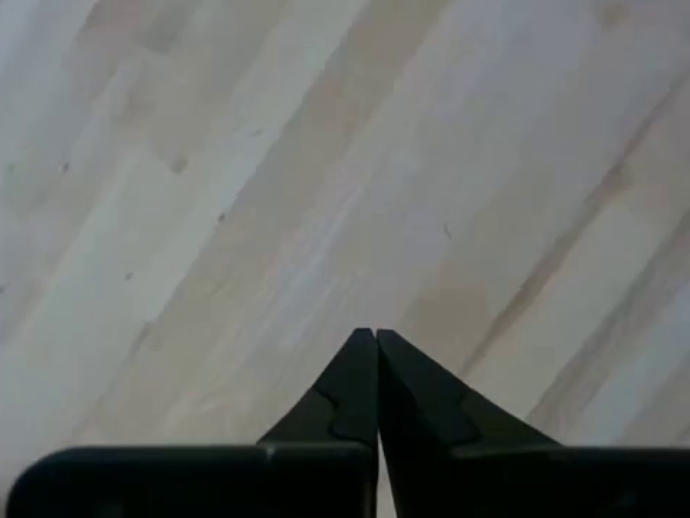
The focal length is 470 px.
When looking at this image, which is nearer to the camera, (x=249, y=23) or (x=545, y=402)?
(x=545, y=402)

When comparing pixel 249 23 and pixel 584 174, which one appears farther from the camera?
pixel 249 23

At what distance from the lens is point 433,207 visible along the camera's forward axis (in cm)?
29.6

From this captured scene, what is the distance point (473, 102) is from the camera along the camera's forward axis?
0.958ft

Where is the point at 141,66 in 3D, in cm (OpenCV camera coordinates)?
(-15.1, -14.3, 34.0)

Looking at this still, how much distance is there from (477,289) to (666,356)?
10.9 cm

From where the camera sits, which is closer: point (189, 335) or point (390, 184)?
point (390, 184)

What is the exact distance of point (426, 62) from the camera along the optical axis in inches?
11.76

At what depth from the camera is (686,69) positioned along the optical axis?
26.9cm

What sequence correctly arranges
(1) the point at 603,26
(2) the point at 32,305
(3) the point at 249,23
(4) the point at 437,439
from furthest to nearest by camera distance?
(2) the point at 32,305, (3) the point at 249,23, (1) the point at 603,26, (4) the point at 437,439

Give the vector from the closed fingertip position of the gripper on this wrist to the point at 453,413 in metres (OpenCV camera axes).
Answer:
(0.009, 0.002, -0.043)

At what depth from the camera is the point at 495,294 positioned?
11.32 inches

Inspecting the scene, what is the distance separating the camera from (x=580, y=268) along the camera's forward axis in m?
0.278

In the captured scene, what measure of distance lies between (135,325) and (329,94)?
0.710ft

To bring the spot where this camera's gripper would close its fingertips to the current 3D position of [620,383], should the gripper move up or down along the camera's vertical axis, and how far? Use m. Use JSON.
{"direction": "down", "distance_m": 0.052}

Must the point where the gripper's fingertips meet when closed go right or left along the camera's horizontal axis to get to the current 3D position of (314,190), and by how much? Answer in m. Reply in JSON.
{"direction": "left", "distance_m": 0.027}

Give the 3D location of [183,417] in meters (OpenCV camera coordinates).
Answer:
(-0.116, 0.114, 0.328)

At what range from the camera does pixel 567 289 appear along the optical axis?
279mm

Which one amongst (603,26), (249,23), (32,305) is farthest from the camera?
(32,305)

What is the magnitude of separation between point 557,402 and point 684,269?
0.104m

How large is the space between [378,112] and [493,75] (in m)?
0.074

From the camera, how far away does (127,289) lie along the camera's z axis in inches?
13.35

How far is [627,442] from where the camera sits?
27.1 cm

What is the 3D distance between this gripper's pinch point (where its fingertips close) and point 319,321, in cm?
20.2

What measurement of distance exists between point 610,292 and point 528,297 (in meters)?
0.045

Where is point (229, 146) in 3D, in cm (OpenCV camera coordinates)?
(-8.1, -7.9, 32.5)

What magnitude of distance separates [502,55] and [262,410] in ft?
0.909
